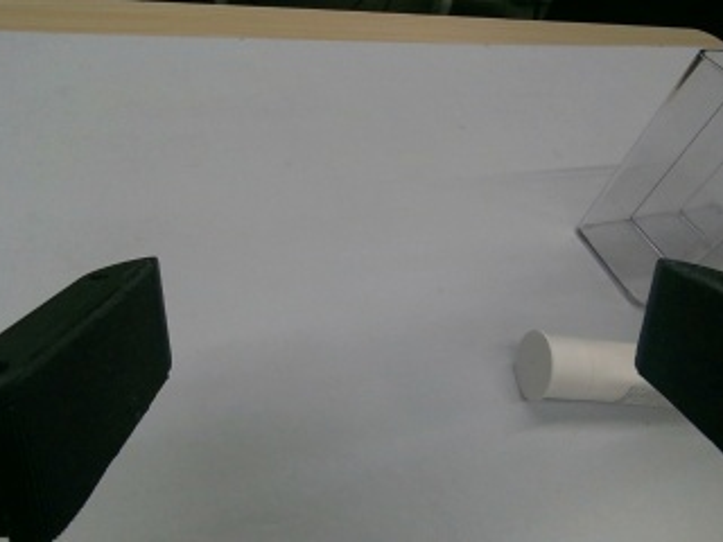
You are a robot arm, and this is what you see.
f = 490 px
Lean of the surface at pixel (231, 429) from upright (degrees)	90
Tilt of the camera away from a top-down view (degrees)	41
